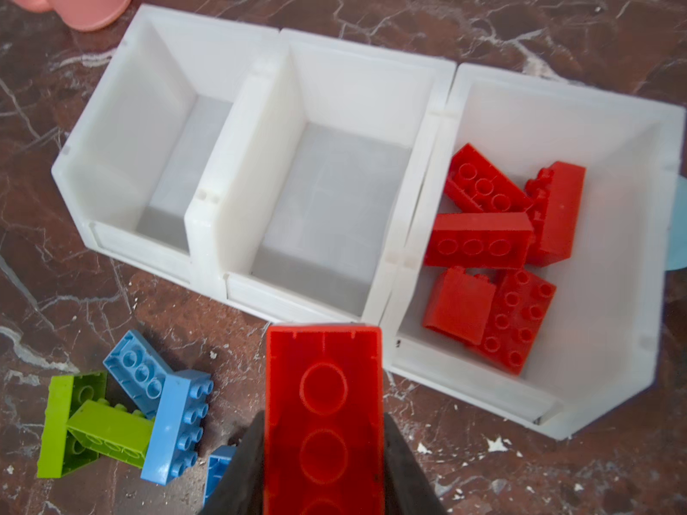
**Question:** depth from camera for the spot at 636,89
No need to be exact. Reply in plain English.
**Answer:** The camera's distance to the spot at 636,89 comes out to 10 inches.

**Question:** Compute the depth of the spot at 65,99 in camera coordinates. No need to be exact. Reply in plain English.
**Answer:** The image puts the spot at 65,99 at a depth of 12 inches.

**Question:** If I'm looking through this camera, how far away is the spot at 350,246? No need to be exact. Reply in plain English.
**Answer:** The estimated depth of the spot at 350,246 from the camera is 10 inches.

